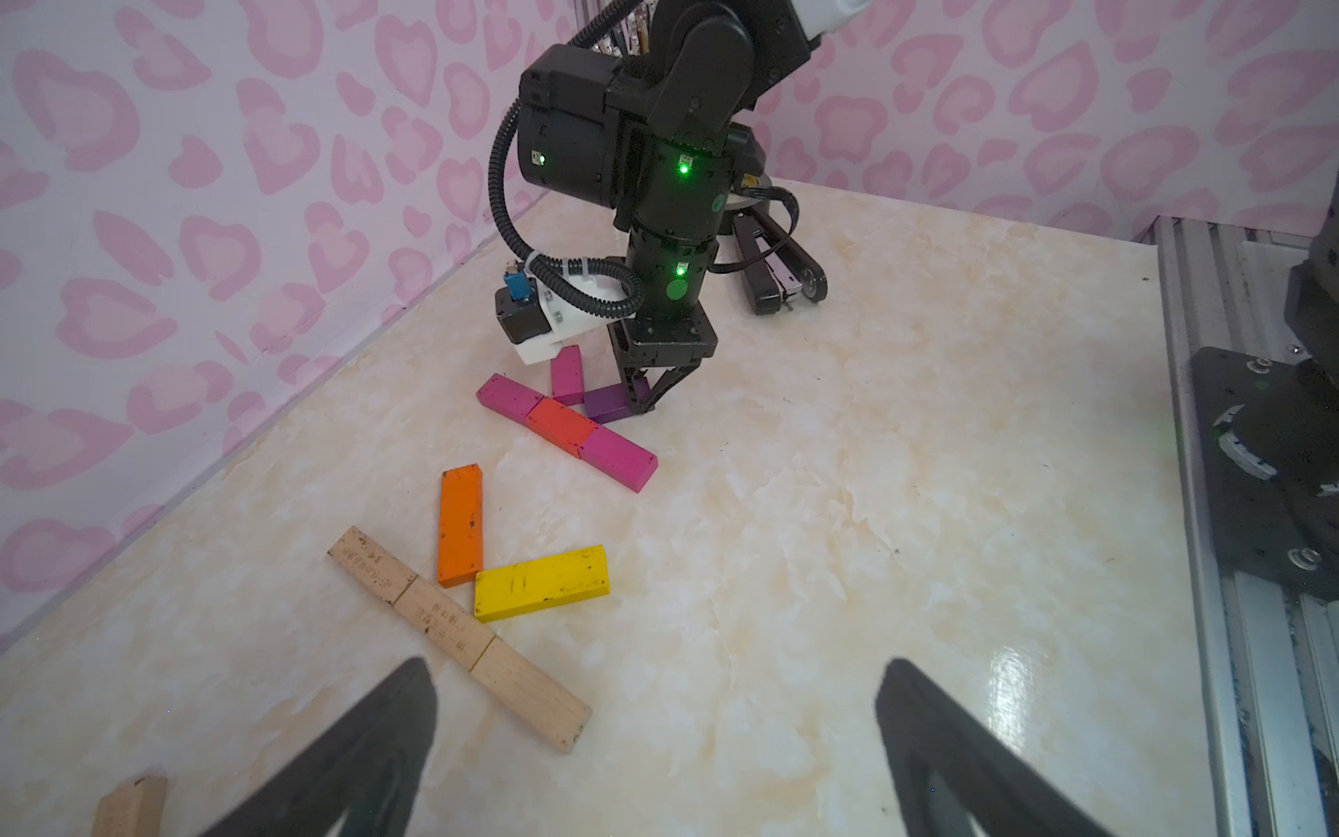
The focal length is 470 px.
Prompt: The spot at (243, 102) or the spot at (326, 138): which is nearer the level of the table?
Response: The spot at (326, 138)

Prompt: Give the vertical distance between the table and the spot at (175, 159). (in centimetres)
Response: Roughly 18.8 centimetres

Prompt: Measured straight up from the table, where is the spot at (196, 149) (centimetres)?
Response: Roughly 18.8 centimetres

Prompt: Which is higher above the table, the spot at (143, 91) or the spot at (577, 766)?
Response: The spot at (143, 91)

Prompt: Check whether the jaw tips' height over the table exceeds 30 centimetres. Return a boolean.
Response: False

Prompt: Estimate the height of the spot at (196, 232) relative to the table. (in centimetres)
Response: Roughly 14.2 centimetres

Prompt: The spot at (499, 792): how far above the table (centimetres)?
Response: Roughly 0.0 centimetres

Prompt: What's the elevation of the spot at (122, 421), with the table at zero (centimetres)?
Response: Roughly 5.7 centimetres

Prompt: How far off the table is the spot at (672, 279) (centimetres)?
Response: Roughly 14.3 centimetres

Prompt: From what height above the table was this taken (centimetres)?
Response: Roughly 32.3 centimetres

